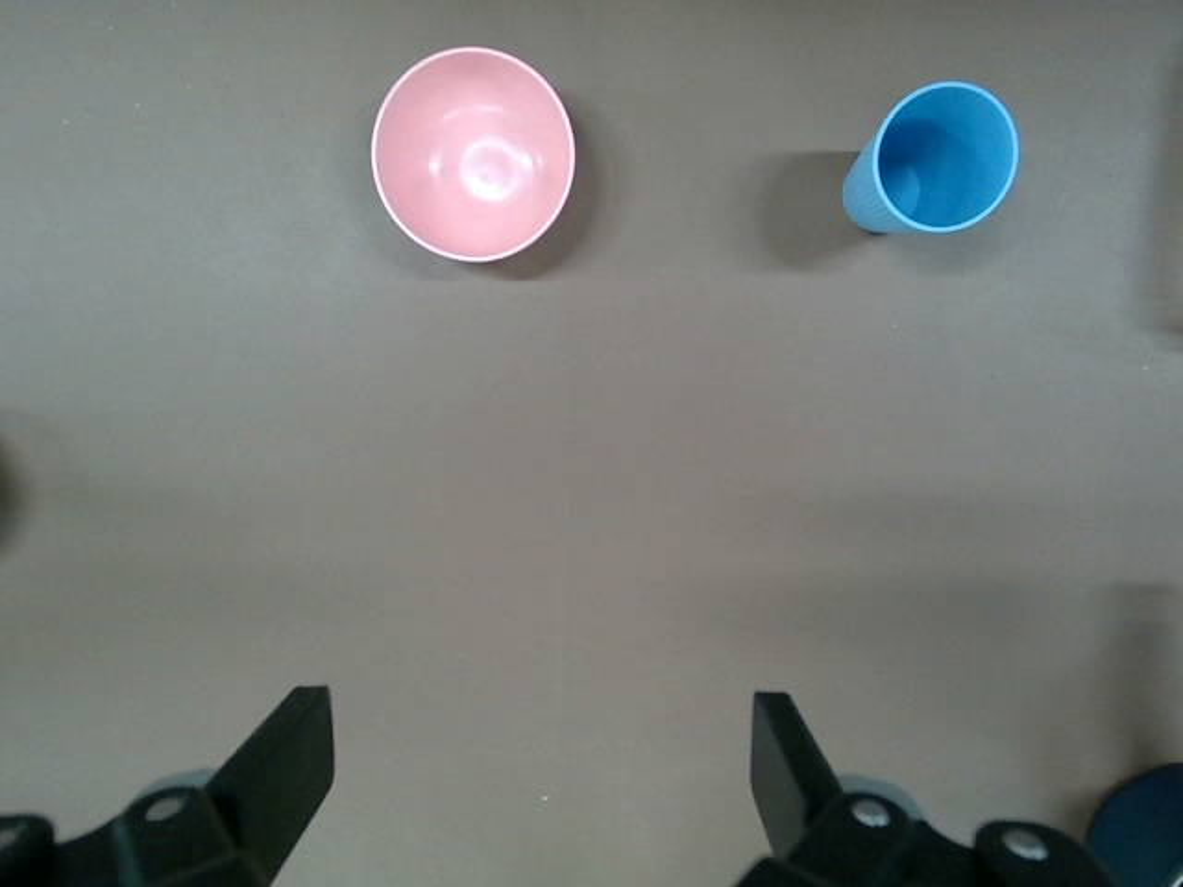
Edge to edge, how wide is the pink bowl at pixel 474,143 in cm?

13.6

